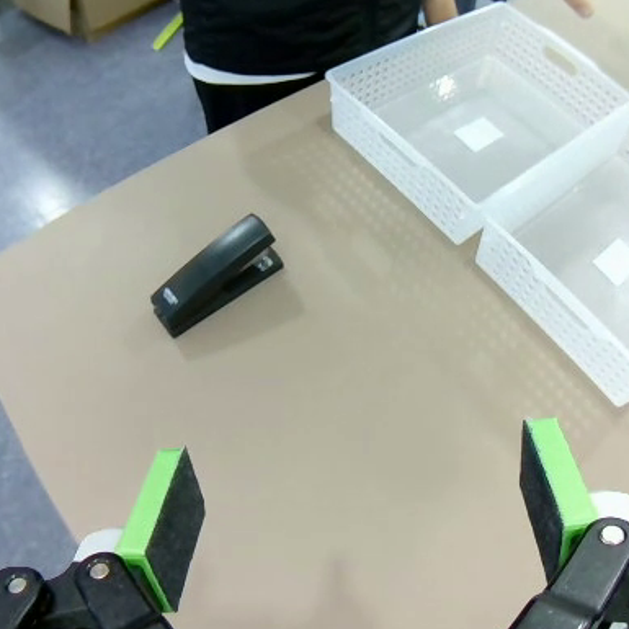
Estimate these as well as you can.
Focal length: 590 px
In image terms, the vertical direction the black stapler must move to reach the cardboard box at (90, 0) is up.
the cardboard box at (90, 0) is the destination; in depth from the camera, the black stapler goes farther
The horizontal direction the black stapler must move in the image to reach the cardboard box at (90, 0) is left.
